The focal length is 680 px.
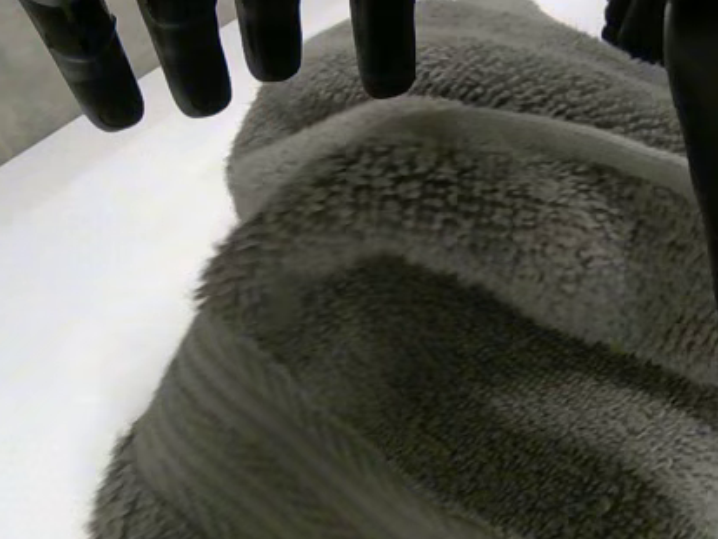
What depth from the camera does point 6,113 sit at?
658 mm

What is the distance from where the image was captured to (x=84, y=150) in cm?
61.0

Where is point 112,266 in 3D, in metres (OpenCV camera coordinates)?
(-0.148, -0.001, 0.422)

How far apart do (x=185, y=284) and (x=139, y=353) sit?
2.02 inches

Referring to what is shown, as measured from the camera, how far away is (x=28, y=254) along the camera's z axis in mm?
479

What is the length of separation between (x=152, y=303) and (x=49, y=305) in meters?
0.083

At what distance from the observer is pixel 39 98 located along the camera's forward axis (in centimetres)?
67.5

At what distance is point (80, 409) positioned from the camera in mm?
320

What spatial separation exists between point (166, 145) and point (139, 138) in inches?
1.76

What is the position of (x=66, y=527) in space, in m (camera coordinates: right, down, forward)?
(-0.112, 0.100, 0.265)

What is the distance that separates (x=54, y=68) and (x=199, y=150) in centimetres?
25.8

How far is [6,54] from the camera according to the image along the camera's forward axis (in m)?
0.649

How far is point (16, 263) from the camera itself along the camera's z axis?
475 mm

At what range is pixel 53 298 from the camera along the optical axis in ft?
1.366

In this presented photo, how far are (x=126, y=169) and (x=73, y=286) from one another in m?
0.148

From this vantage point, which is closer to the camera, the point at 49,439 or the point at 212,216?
the point at 49,439

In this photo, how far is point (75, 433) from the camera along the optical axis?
1.008 ft

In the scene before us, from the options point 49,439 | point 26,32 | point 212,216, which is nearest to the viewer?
point 49,439

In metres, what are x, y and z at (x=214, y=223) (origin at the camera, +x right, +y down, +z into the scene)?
(-0.086, -0.027, 0.418)

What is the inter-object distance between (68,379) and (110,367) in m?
0.024

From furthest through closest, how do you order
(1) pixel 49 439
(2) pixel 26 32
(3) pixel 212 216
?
(2) pixel 26 32 > (3) pixel 212 216 > (1) pixel 49 439
